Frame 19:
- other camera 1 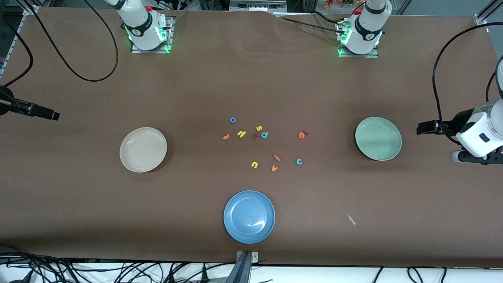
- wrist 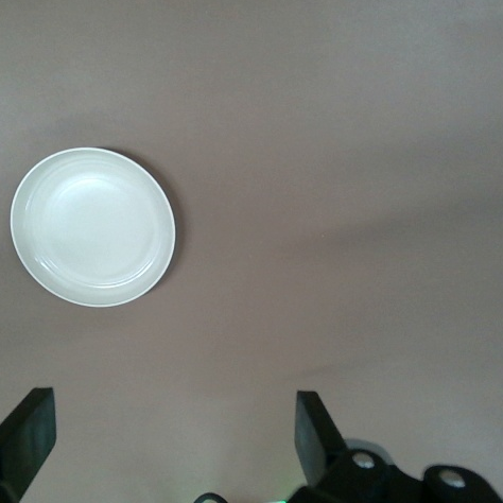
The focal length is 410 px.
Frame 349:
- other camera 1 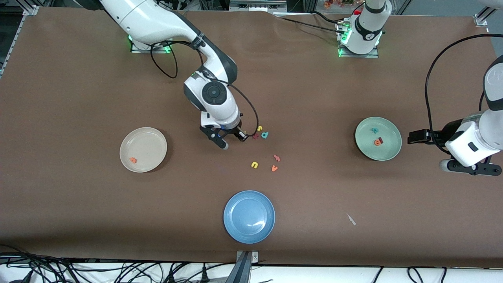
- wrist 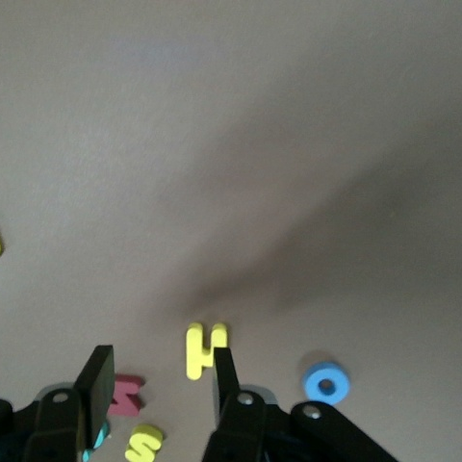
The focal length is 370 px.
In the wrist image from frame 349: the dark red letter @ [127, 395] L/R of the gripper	Left.
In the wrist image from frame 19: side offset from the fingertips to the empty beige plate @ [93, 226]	Left: 4.9 in.
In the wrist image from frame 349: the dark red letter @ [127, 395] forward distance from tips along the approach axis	2.4 in.
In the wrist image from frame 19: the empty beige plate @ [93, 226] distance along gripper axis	14.0 in.
